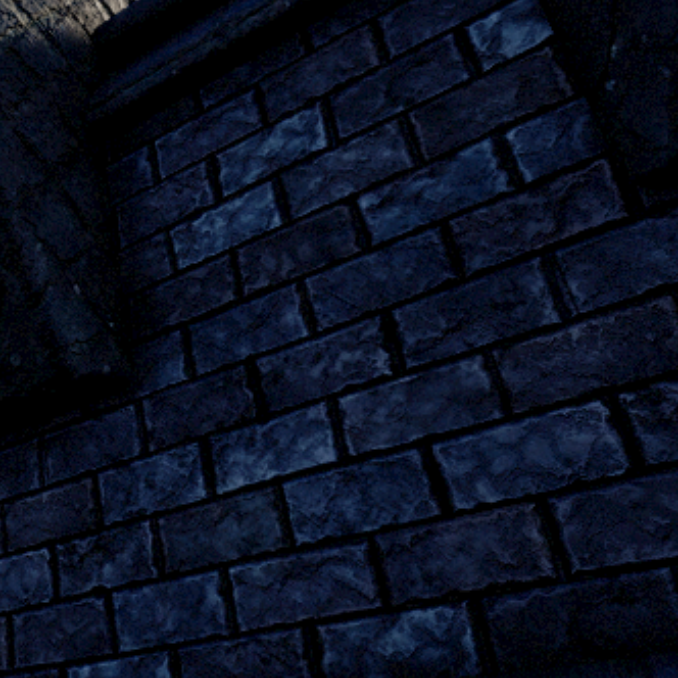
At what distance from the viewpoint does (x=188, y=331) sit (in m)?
1.76

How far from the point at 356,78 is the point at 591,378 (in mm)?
912

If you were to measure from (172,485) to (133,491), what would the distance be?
0.13 m

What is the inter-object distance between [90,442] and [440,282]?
108 cm

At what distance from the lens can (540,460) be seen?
54.0 inches

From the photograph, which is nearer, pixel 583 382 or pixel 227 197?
pixel 583 382

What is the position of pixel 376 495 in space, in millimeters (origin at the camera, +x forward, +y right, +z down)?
(1499, 76, 329)

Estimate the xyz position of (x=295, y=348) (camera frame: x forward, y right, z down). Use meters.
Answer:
(1.62, -0.11, 0.02)

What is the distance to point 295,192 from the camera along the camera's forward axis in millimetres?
1667

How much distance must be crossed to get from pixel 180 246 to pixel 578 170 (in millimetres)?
1044

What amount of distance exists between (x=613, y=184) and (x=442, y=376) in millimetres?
532

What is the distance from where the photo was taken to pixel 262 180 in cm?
171

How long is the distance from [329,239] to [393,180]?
21 cm

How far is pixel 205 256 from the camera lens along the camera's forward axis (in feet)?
5.79

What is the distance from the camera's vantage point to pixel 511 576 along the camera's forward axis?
54.1 inches

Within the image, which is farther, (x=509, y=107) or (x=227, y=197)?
(x=227, y=197)

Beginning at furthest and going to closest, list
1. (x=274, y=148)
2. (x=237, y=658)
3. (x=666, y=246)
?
1. (x=274, y=148)
2. (x=237, y=658)
3. (x=666, y=246)

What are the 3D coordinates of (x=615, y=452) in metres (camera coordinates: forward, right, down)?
(1.32, 0.51, 0.20)

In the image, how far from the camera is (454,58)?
153 cm

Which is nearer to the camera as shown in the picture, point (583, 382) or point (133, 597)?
point (583, 382)

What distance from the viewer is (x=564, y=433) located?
1.36 m

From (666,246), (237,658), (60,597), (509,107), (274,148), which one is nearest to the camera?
(666,246)

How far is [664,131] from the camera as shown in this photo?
1.24m
